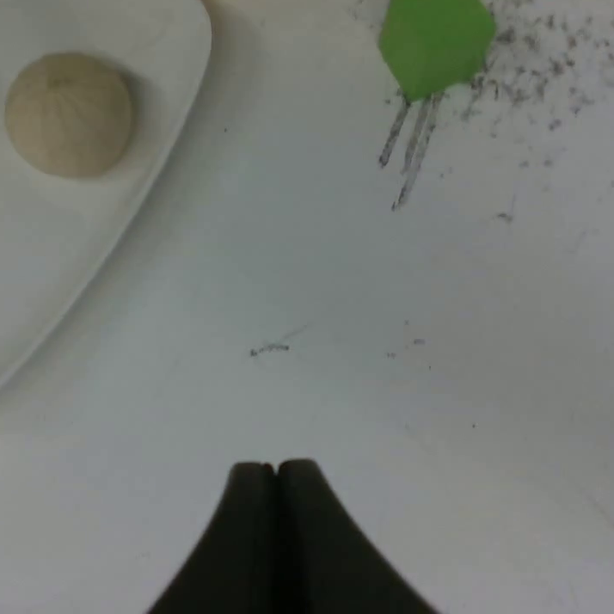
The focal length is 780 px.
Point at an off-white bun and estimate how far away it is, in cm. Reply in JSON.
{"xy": [70, 103], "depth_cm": 31.1}
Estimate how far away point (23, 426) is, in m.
0.312
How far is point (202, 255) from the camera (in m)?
0.338
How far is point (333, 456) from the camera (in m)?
0.312
